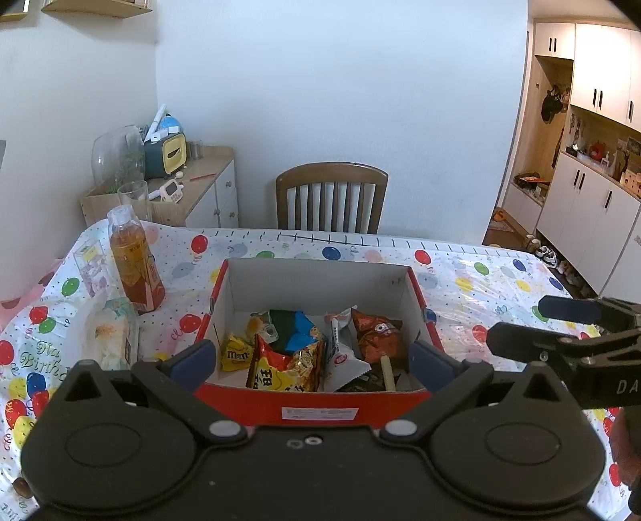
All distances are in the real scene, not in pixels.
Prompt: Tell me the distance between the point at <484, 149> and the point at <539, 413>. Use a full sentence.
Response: The distance separating the point at <484, 149> and the point at <539, 413> is roughly 144.3 cm.

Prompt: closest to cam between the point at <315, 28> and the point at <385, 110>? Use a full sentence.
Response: Of the point at <315, 28> and the point at <385, 110>, the camera is closer to the point at <315, 28>.

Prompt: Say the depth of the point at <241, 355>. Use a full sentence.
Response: Looking through the camera, the point at <241, 355> is about 38.9 cm away.

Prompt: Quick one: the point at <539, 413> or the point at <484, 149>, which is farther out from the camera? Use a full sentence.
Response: Of the point at <484, 149> and the point at <539, 413>, the camera is farther from the point at <484, 149>.

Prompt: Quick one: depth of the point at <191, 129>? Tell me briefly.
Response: The point at <191, 129> is at a depth of 109.2 cm.

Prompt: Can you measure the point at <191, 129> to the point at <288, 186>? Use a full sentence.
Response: The 3D distance between the point at <191, 129> and the point at <288, 186> comes to 53.1 cm.

